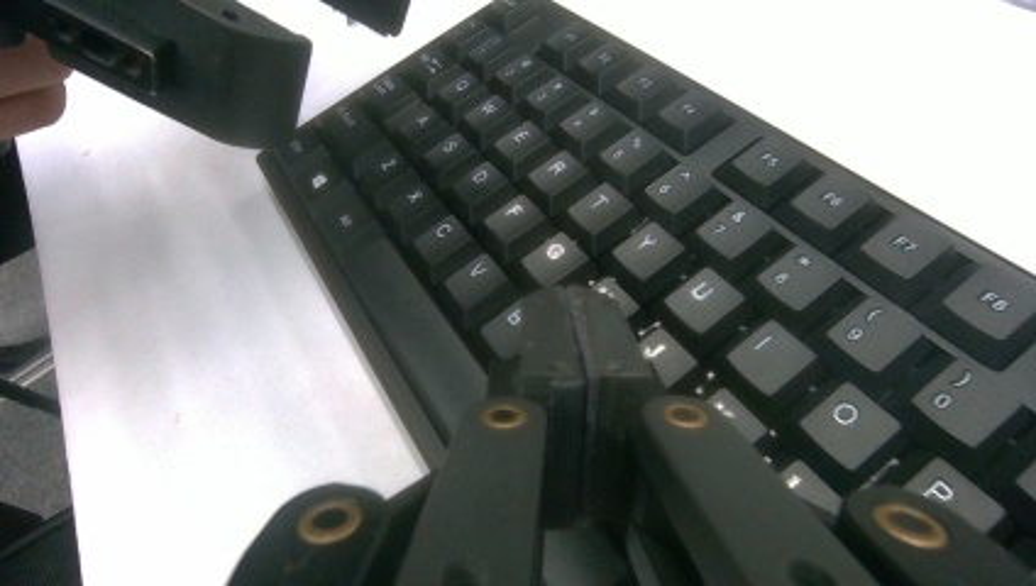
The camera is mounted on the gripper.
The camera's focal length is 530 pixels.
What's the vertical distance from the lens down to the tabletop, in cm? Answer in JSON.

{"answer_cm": 13.4}

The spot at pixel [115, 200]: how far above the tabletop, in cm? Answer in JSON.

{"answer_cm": 0.0}

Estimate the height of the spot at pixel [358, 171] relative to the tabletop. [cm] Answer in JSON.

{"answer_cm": 1.8}

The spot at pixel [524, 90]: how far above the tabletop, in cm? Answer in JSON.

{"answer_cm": 2.0}

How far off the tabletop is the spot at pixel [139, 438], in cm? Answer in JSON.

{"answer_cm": 0.0}

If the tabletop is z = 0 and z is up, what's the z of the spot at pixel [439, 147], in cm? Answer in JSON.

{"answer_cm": 2.1}

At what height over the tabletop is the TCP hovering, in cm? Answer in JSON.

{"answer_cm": 3.5}

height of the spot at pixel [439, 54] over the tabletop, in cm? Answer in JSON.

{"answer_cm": 2.0}

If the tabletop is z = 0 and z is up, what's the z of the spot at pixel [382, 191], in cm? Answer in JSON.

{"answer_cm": 1.8}

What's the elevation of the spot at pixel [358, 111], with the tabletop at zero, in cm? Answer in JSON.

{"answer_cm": 1.8}

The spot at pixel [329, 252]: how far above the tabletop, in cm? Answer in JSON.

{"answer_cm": 1.5}

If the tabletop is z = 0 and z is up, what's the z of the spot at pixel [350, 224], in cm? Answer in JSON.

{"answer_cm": 1.8}

